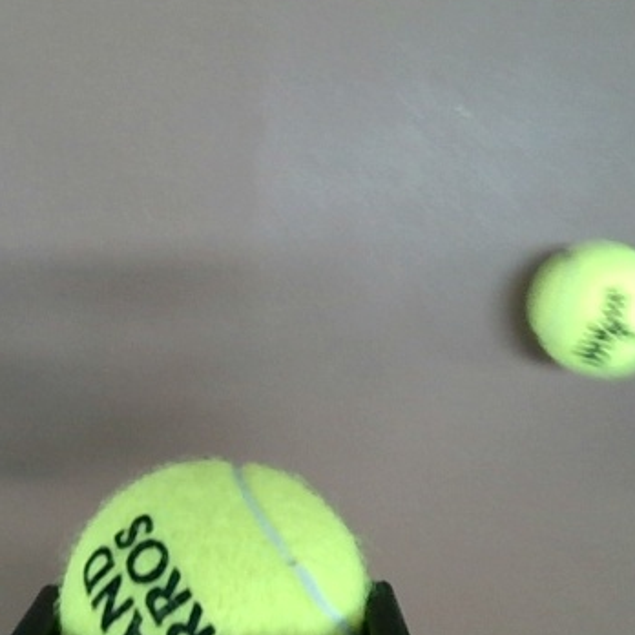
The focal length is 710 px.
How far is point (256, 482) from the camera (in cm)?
14.4
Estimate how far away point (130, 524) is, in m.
0.136
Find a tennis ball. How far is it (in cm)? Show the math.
Position in the image: (216, 584)
Opposite edges: (61, 624), (362, 624)
Size in pixels = 362 - 61 = 301 px
Actual size ≈ 5.7 cm
Depth = focal length * actual size / size in pixels = 710 * 5.7 / 301 = 13.4 cm
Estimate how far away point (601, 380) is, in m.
0.409
